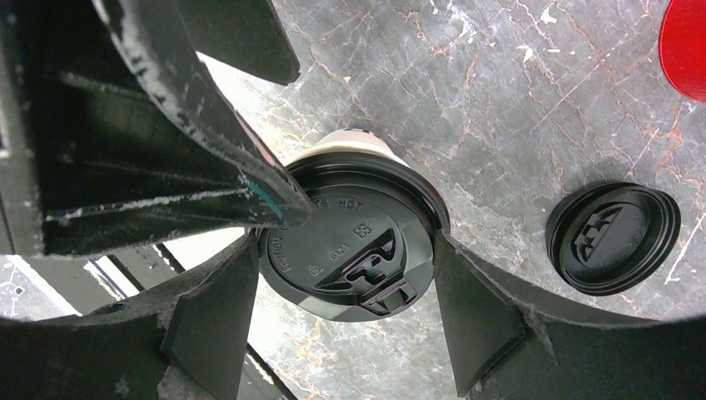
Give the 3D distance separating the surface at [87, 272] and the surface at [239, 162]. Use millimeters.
Roughly 331 mm
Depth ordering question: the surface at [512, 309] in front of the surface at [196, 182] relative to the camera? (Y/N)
Y
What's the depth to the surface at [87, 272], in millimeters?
Roughly 328 mm
